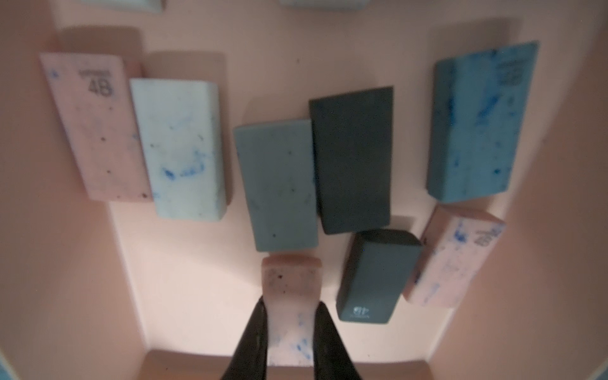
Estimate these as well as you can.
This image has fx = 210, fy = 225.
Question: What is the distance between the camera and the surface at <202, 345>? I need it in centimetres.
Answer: Around 12.6 centimetres.

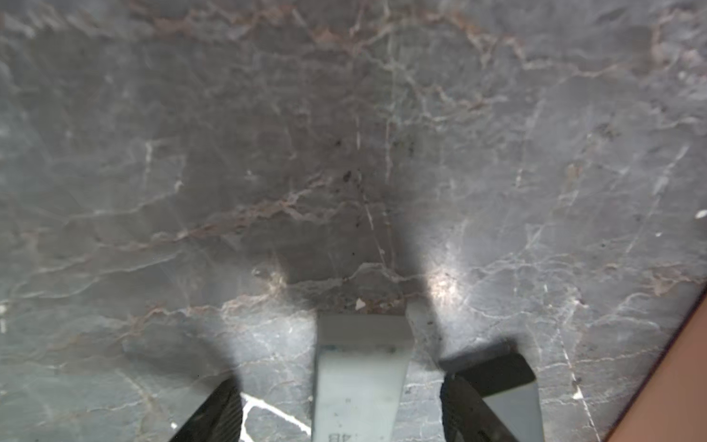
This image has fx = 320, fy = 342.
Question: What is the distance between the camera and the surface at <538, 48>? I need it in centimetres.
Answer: Around 6.5 centimetres.

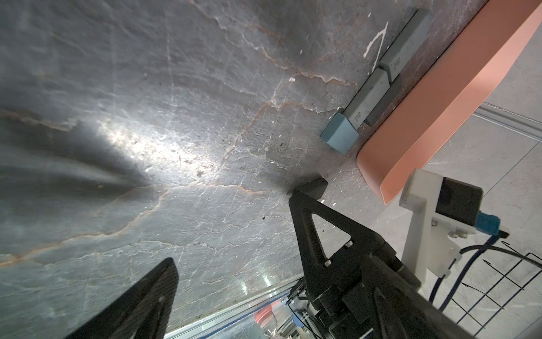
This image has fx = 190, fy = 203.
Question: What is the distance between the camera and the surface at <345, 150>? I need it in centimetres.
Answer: Around 18.8 centimetres.

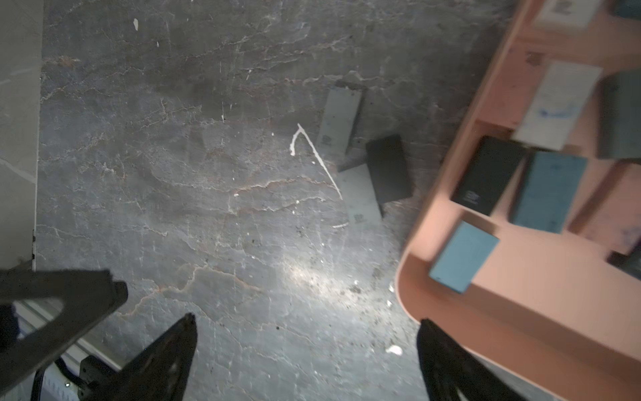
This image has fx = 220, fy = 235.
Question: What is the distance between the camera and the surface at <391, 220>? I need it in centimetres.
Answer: Around 18.2 centimetres.

